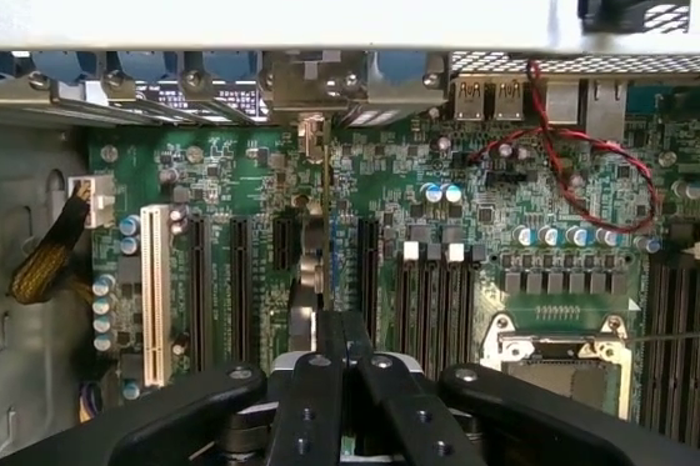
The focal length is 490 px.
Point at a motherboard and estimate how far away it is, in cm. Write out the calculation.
Pixel: (465, 260)
Edge pixels: (94, 257), (665, 257)
Size in the image = 665 − 94 = 571 px
Physical size ≈ 27.7 cm
Distance = focal length × physical size / size in the image = 490 × 27.7 / 571 = 23.8 cm
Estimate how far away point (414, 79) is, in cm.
12.5
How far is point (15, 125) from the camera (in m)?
0.19
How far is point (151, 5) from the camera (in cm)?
8.4
